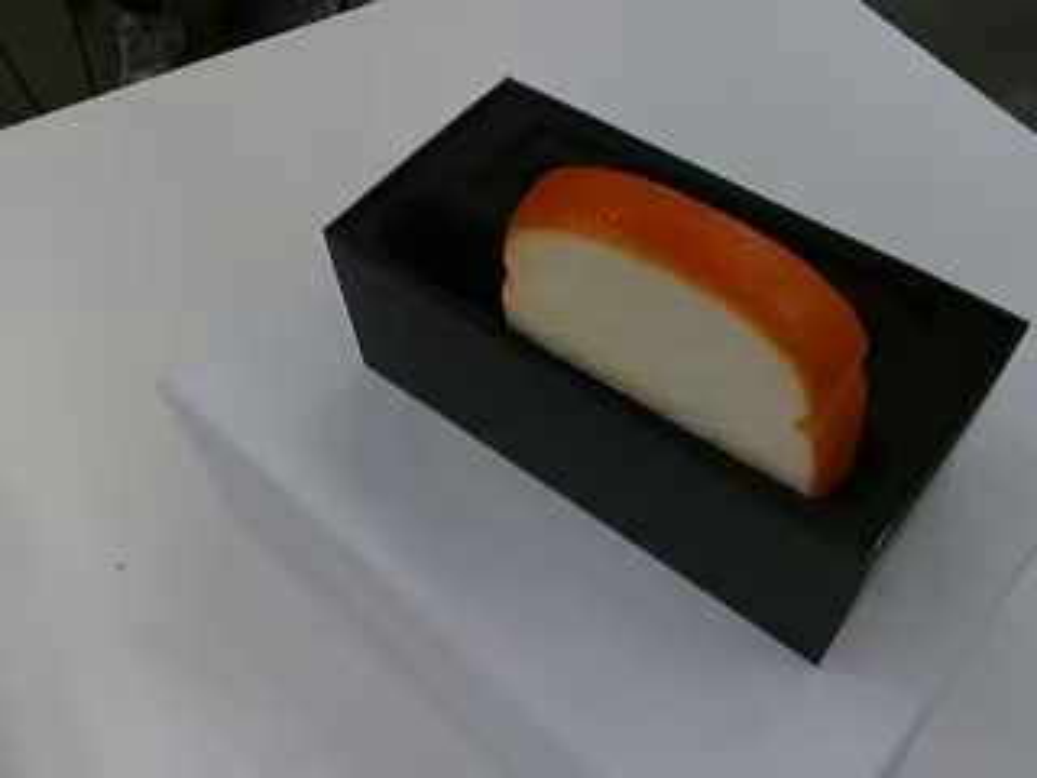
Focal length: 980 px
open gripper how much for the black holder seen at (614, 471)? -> 12 centimeters
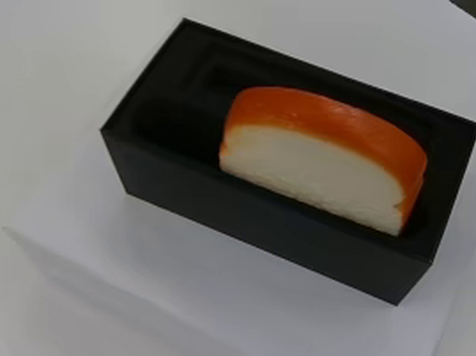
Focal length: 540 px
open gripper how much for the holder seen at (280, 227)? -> 11 centimeters
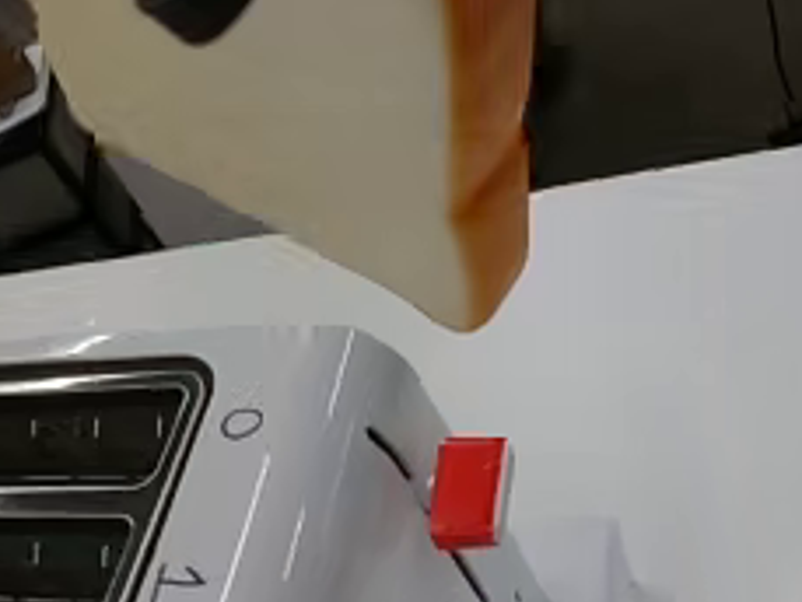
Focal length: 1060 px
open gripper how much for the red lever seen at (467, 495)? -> 2 centimeters
